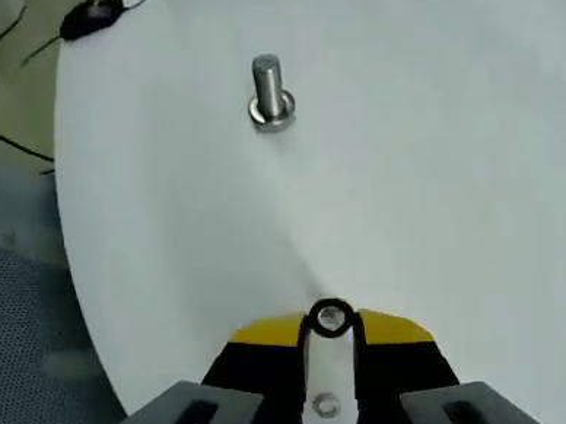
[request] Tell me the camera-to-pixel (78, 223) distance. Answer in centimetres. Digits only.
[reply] 23.3
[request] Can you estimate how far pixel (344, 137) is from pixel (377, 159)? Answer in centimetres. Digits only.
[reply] 3.1
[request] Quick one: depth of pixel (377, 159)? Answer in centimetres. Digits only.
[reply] 23.0
